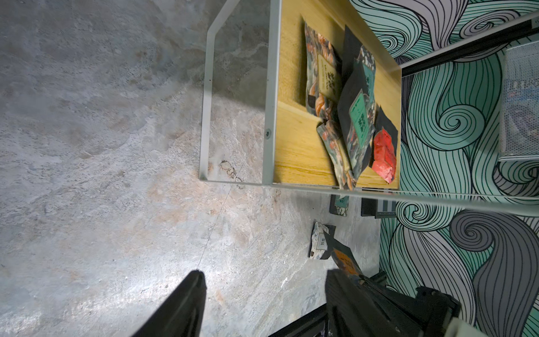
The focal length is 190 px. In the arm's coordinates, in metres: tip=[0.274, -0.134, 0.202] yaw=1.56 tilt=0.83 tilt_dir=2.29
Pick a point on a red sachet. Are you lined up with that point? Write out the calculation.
Red sachet: pixel (384, 165)
Spot straight below the gripper: (171, 219)
Offset right in the image ≈ 0.223 m
Offset up in the image ≈ 0.065 m
Image right, in the arm's axes = (cos(yaw), sin(yaw)) = (cos(1.56), sin(1.56)) = (0.011, 1.000)
Image up, in the arm's axes = (-sin(yaw), cos(yaw)) = (-1.000, 0.011)
Move = offset right × image right + offset up × image up = 0.223 × (0.011, 1.000) + 0.065 × (-1.000, 0.011) = (-0.063, 0.224) m
New position = tip + move = (0.274, -0.134) + (-0.063, 0.224) = (0.211, 0.090) m
Length of the move = √((-0.063)² + 0.224²) = 0.233 m
Lined up (within 0.02 m)? 0.233 ≥ 0.02, so no
